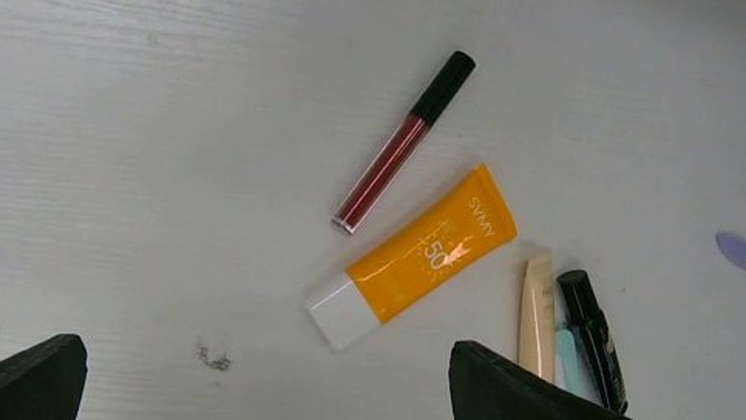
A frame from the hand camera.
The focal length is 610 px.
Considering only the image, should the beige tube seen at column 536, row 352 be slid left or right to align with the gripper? left
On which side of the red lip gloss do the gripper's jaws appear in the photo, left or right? left
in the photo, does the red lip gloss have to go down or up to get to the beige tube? down
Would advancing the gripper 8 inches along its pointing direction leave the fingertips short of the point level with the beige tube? no
